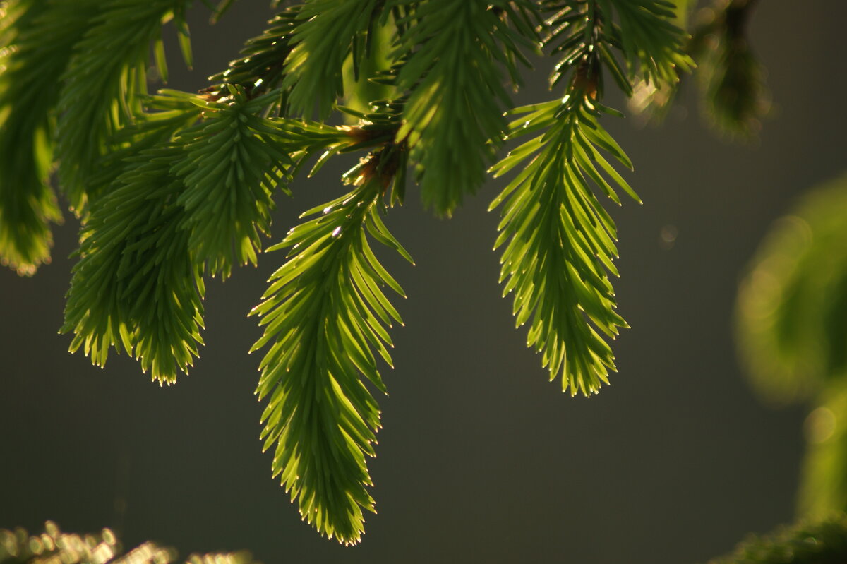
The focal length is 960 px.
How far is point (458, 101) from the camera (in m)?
0.150
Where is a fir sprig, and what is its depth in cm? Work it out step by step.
Location: (329, 352)
Endpoints: (316, 525), (363, 162)
Size in pixels = sqrt((363 - 316)**2 + (525 - 162)**2) = 366 px
True size ~ 7.0 cm
Distance = focal length * true size / size in pixels = 960 * 7.0 / 366 = 18.4 cm
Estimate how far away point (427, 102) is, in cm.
15.2
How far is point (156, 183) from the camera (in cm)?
18.1
